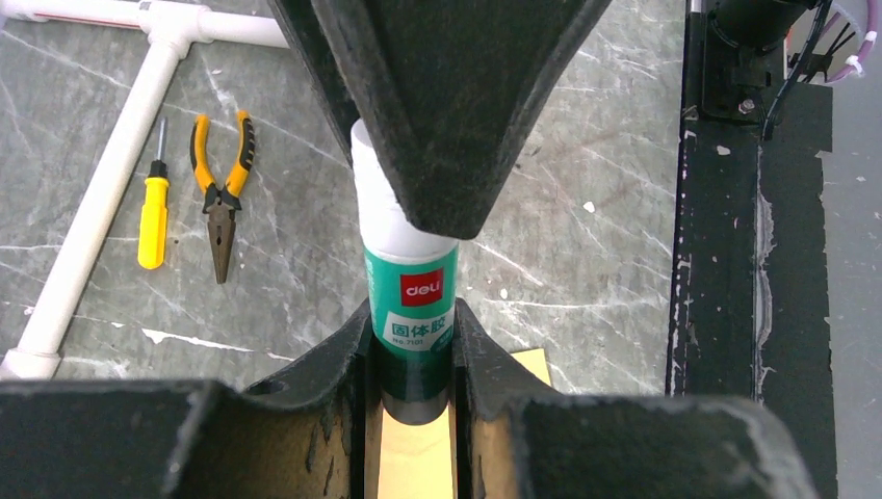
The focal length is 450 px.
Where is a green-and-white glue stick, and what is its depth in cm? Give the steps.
Position in the image: (409, 255)
Edge pixels: (367, 274), (455, 264)
Apparent size = sqrt((455 - 367)^2 + (274 - 264)^2) = 89 px
True size: about 1.8 cm
Distance from the camera = focal length * true size / apparent size = 450 * 1.8 / 89 = 9.1 cm
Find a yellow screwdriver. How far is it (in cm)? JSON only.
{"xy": [154, 213], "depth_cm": 39.5}
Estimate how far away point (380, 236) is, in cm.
8.4
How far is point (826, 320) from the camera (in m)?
0.35
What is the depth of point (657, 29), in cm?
43.4
